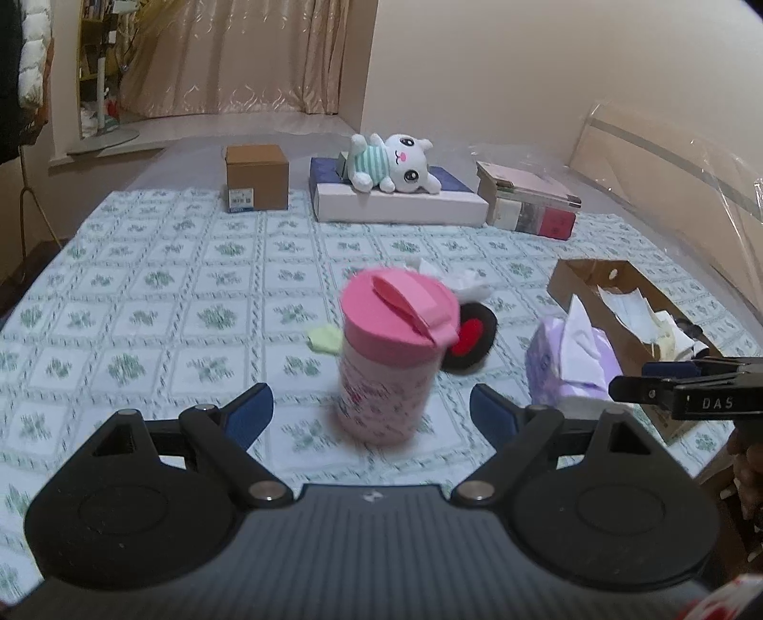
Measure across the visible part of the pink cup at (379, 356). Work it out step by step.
Physical size: about 8.0 cm
Endpoints: (340, 356), (442, 358)
Size in pixels = sqrt((442 - 340)^2 + (358 - 356)^2) = 102 px
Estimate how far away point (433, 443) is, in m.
0.32
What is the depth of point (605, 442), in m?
0.07
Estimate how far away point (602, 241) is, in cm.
82.6
